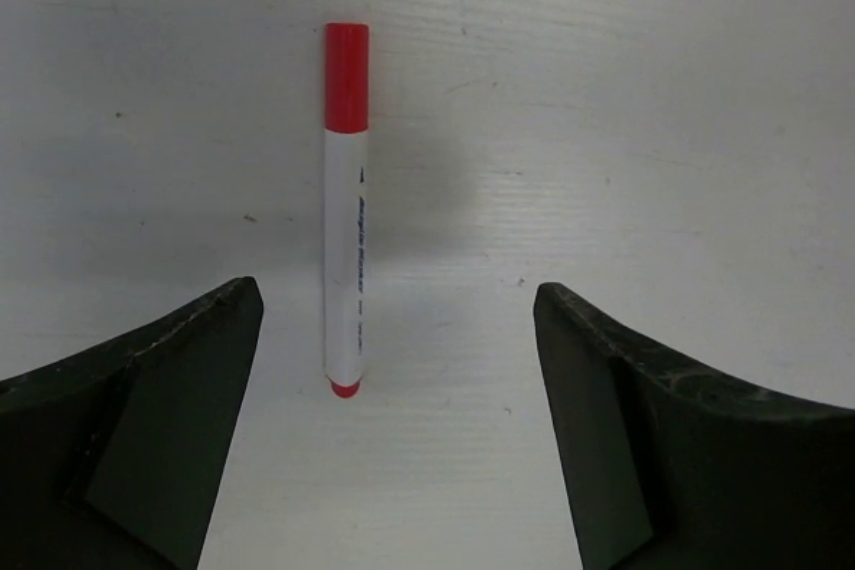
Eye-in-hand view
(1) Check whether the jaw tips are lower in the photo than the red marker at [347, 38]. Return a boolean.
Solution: true
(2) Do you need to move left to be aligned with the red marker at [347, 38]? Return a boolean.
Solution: true
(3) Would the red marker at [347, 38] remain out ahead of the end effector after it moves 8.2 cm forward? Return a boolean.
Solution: false
